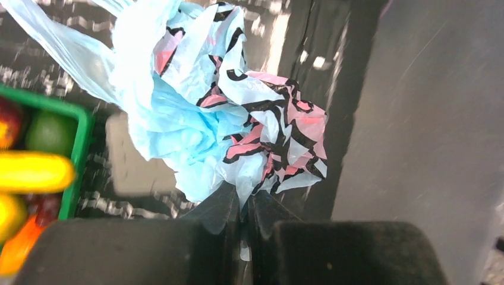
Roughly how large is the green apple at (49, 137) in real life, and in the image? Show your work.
Actual size ~ 5.3 cm
Endpoints: (46, 152), (56, 113)
Size in pixels = sqrt((56 - 46)**2 + (152 - 113)**2) = 40 px
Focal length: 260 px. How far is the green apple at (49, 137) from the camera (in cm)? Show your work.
Depth = focal length * actual size / size in pixels = 260 * 5.3 / 40 = 34.5 cm
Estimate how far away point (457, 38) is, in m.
0.446
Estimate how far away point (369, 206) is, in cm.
48.6
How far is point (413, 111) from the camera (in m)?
0.462
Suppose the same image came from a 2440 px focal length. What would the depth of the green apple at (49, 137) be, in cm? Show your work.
Depth = focal length * actual size / size in pixels = 2440 * 5.3 / 40 = 323.3 cm
